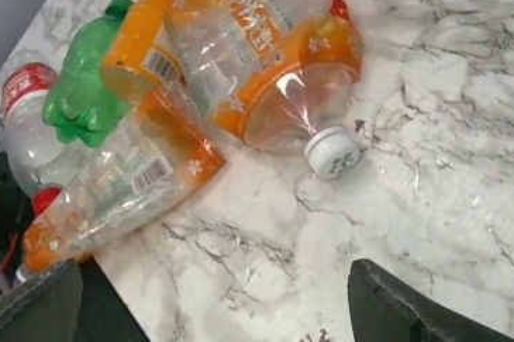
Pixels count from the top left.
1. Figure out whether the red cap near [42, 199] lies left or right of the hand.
left
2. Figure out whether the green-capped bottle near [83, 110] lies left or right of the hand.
left
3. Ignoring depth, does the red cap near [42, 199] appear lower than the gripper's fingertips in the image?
no
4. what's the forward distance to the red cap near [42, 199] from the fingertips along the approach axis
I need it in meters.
approx. 0.224m
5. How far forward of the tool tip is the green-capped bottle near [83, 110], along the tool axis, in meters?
approx. 0.279m
